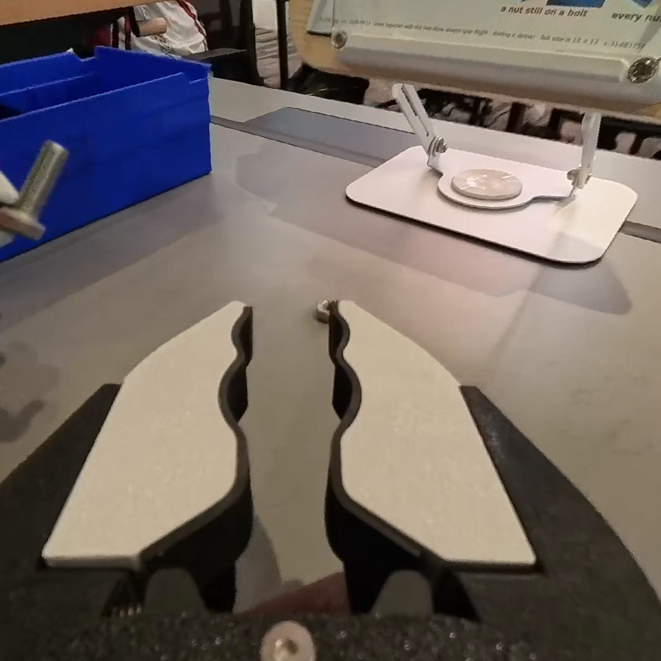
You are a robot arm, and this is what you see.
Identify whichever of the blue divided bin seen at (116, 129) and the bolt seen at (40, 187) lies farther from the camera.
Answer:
The blue divided bin.
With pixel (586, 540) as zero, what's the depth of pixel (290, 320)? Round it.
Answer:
~23 centimeters.
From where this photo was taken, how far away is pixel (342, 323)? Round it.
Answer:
~12 centimeters.
